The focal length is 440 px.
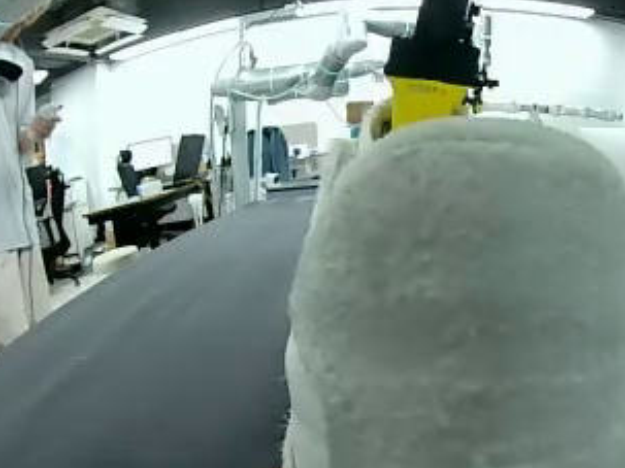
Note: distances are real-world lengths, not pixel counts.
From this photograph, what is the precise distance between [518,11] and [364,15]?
12.038 ft

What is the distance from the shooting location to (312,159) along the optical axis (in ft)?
14.589

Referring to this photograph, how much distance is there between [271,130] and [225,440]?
3594 millimetres

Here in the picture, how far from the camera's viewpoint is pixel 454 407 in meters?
0.060

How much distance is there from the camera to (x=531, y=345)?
0.196 ft

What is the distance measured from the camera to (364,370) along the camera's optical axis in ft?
0.227

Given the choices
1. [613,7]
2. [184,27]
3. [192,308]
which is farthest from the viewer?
[184,27]

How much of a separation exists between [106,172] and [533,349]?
6.139m

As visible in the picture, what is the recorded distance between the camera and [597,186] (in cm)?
6.5

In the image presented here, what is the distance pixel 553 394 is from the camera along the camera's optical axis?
57mm

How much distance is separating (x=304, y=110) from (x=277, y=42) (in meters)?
1.010

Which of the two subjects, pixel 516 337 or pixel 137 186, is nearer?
pixel 516 337

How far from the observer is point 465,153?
6.8 centimetres

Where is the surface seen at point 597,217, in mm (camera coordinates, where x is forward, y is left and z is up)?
(63, -48, 5)

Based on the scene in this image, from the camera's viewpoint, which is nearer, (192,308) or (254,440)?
(254,440)

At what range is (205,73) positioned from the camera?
5.062 m

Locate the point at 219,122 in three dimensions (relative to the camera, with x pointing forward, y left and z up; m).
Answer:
(2.116, 0.492, 0.558)

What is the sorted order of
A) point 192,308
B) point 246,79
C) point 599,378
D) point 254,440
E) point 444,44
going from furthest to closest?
1. point 246,79
2. point 192,308
3. point 254,440
4. point 444,44
5. point 599,378

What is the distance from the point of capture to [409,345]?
66 mm

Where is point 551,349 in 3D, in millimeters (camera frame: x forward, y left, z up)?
(59, -38, -18)

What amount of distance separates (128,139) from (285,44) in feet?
7.606

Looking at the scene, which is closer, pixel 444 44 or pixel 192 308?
pixel 444 44
